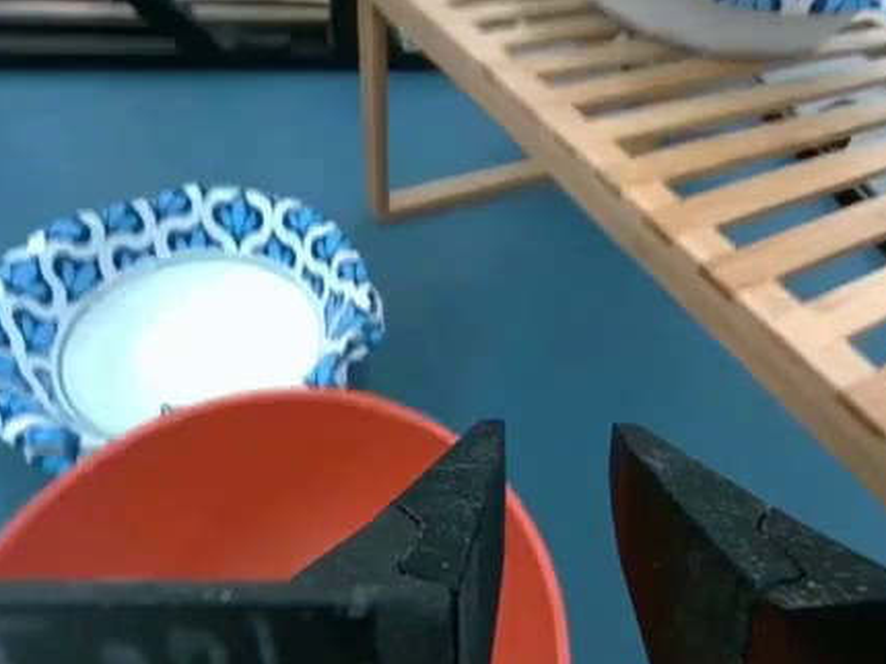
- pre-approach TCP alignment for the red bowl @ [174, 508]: 11.5 cm to the left, 7.4 cm down
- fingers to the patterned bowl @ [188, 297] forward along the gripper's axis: 24.9 cm
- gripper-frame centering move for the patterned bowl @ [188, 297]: 17.4 cm to the left, 5.1 cm down
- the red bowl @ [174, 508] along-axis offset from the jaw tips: 9.0 cm
